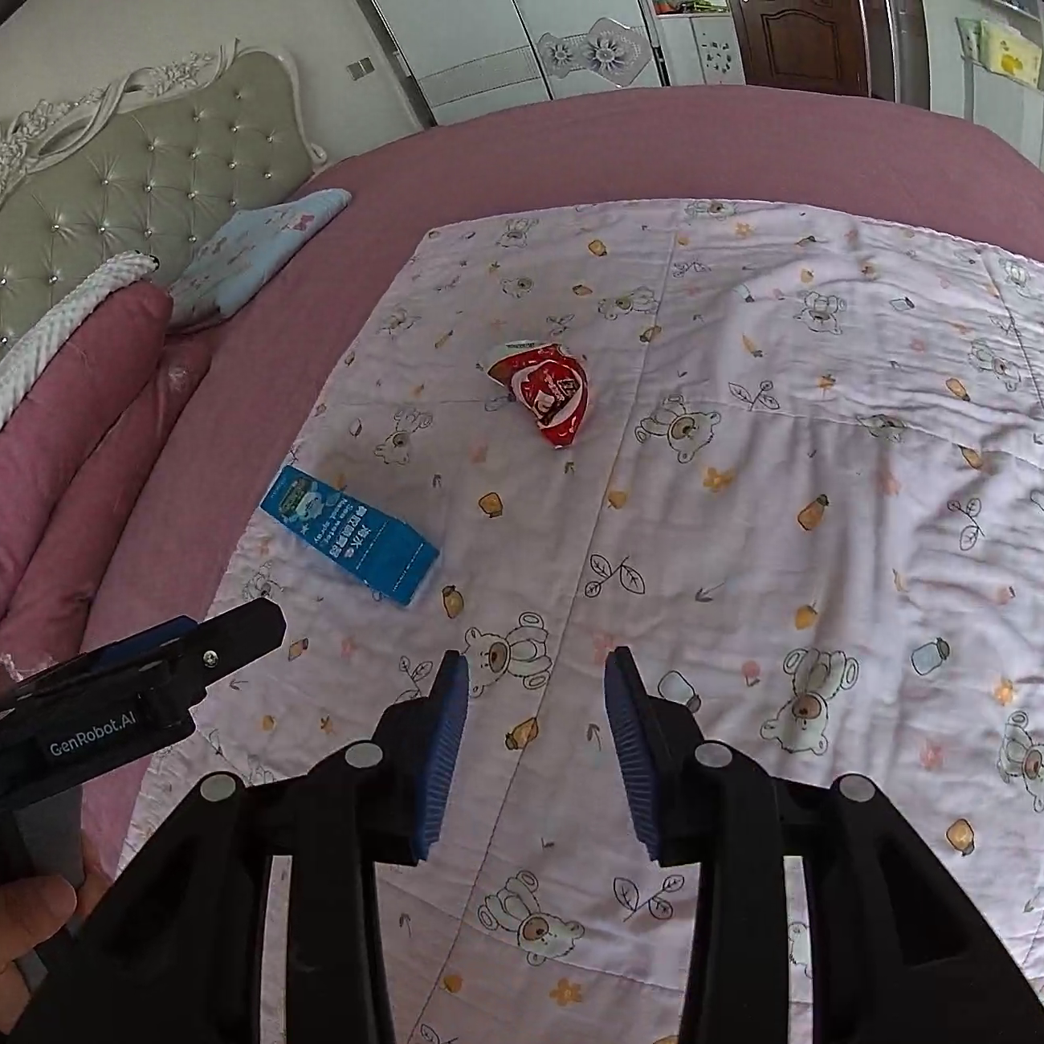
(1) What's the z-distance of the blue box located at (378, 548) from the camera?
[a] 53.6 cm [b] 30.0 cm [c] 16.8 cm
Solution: [b] 30.0 cm
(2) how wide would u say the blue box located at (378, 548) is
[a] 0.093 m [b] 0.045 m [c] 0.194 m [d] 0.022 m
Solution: [b] 0.045 m
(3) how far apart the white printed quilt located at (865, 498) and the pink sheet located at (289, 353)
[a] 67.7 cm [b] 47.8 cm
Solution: [a] 67.7 cm
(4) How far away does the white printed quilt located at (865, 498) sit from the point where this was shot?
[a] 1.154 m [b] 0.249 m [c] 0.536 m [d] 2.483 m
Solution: [b] 0.249 m
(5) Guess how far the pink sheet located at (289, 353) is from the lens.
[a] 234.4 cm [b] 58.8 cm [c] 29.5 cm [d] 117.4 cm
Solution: [b] 58.8 cm
